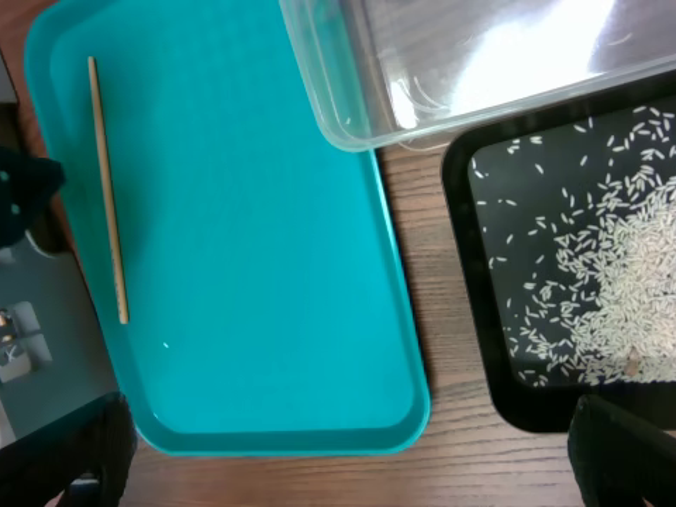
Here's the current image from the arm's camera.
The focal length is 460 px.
Among the chopstick and the teal tray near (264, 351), the end effector's fingertips are closer to the teal tray.
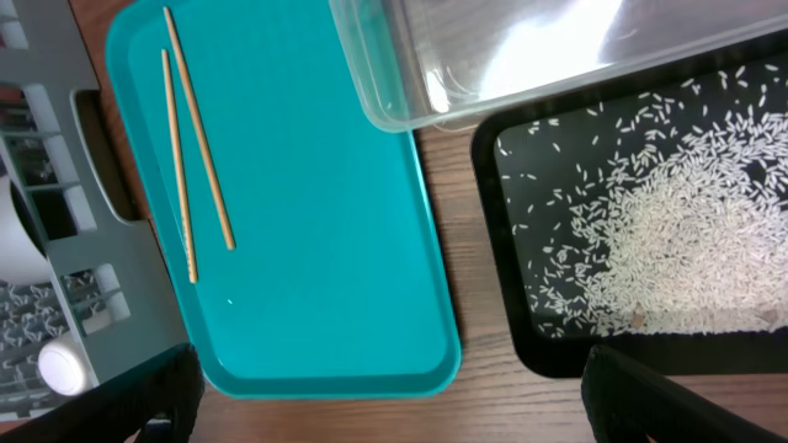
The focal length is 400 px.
Among the black tray near (745, 352) and the chopstick near (209, 165), the end effector's fingertips are closer to the black tray.
